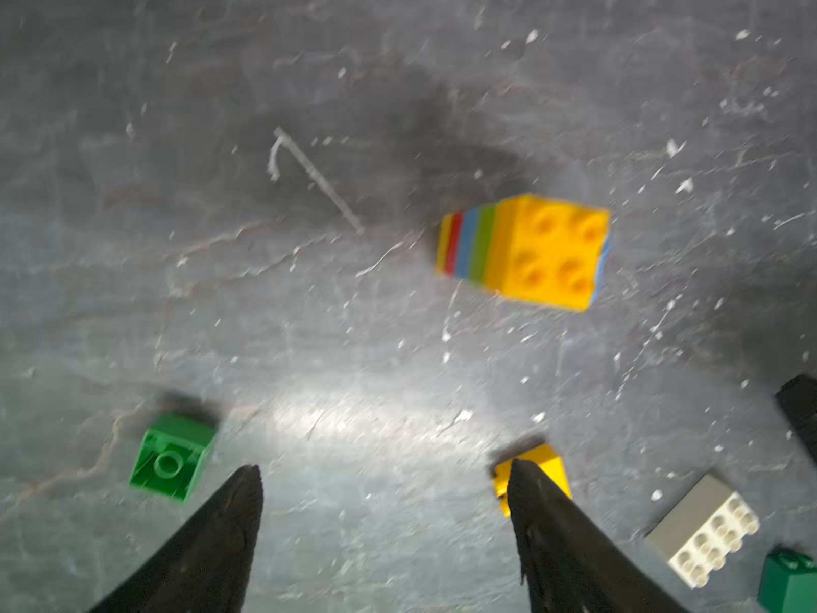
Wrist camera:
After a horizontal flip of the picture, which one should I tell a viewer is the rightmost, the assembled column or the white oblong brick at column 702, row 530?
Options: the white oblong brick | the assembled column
the assembled column
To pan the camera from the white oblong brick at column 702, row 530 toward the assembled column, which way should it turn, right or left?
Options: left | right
left
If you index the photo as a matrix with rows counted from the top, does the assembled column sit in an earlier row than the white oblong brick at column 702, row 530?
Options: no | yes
yes
